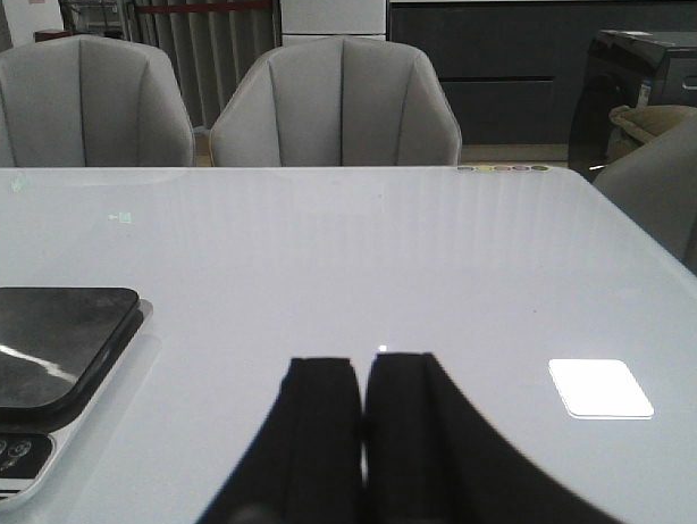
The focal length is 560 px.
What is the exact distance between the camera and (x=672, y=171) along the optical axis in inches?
28.48

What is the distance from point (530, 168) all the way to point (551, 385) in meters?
0.513

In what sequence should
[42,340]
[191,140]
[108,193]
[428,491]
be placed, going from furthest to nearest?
[191,140] → [108,193] → [42,340] → [428,491]

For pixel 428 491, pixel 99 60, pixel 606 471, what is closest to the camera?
pixel 428 491

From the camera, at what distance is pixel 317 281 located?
0.538 m

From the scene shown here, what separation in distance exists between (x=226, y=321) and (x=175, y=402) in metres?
0.104

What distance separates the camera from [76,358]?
371mm

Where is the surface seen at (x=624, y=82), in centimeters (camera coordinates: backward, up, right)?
(-174.1, 56.0, 86.3)

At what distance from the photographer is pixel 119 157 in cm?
113.8

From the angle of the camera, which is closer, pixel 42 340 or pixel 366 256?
pixel 42 340

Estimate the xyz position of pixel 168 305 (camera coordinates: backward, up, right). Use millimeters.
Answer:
(-501, -38, -160)

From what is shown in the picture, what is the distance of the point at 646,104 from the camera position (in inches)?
62.85

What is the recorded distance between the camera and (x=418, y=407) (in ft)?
0.327

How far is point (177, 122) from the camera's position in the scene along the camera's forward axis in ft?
3.432

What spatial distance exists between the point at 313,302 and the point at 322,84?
2.410ft

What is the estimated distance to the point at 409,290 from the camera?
20.49 inches

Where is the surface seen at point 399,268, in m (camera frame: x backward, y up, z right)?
(-0.560, -0.007, 0.051)

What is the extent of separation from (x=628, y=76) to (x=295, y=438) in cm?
195.5

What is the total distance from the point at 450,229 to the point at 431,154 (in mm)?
413

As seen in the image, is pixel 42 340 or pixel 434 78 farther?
pixel 434 78

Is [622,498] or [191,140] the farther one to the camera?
[191,140]

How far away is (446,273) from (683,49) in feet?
4.561

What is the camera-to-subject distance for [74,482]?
32.5 centimetres
